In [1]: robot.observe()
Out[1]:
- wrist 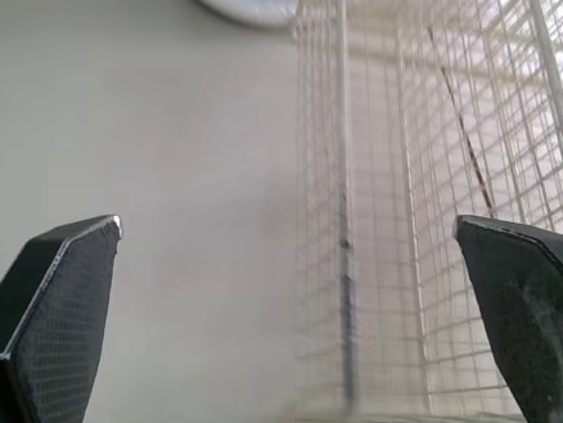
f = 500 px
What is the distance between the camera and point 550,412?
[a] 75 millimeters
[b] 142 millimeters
[a]
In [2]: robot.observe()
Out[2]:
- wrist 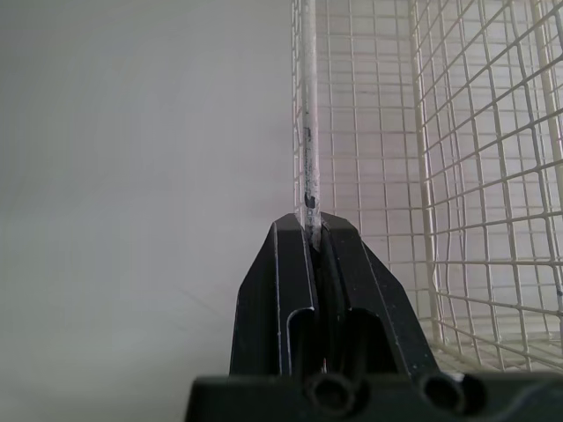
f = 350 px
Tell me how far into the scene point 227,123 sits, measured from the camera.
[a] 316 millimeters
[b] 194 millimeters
[b]
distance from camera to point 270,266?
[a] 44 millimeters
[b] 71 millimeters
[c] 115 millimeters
[b]
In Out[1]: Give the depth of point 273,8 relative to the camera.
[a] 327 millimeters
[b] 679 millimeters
[a]
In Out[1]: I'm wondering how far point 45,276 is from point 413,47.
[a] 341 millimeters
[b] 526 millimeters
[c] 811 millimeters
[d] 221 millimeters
[a]
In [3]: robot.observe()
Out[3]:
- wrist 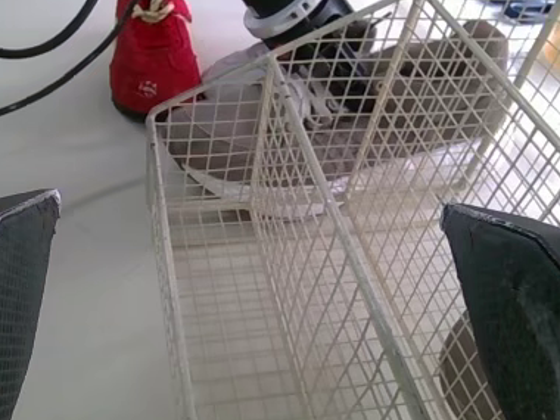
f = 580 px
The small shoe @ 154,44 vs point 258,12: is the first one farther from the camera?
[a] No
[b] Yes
[b]
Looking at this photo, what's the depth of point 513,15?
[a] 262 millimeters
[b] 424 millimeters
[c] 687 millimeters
[c]
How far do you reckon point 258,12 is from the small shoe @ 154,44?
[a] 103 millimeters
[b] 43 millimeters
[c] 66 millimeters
[a]
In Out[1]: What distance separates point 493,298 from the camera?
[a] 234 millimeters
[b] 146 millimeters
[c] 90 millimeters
[c]
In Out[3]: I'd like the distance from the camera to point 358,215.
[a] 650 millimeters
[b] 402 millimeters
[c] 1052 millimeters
[b]
